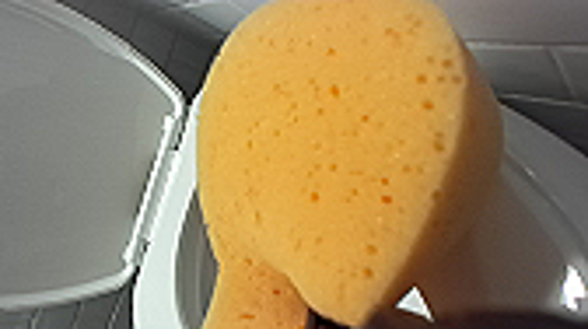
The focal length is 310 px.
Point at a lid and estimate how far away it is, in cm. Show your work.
Location: (89, 106)
Opposite edges: (90, 292), (91, 26)
Span in pixels = √((91 - 90)² + (292 - 26)²) = 266 px
True span ≈ 33.7 cm
Depth = focal length · true span / span in pixels = 310 · 33.7 / 266 = 39.3 cm
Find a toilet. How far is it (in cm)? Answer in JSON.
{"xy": [103, 225], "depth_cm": 40.8}
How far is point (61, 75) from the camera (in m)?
0.37
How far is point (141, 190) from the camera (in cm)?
41.8
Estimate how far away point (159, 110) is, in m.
0.41
